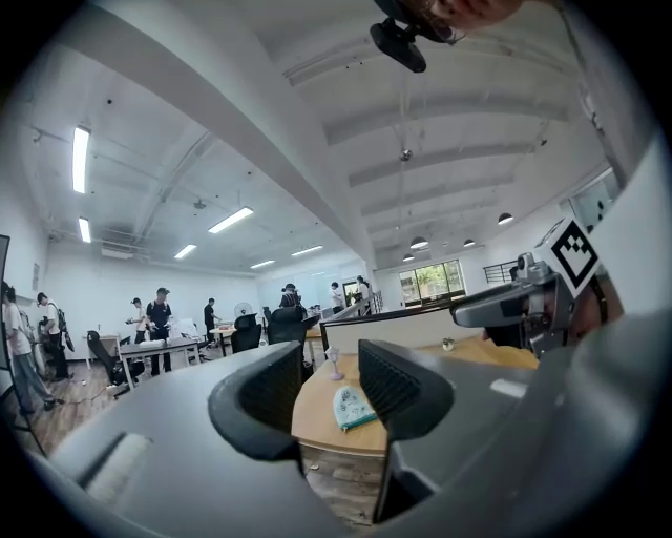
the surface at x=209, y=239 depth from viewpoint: 4.57 m
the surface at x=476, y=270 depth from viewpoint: 4.97 m
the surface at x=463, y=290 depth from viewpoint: 5.03 m
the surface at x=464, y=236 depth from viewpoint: 5.48 m
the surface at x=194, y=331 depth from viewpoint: 3.20 m
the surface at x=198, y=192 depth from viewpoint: 2.63 m
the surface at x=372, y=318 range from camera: 1.15 m
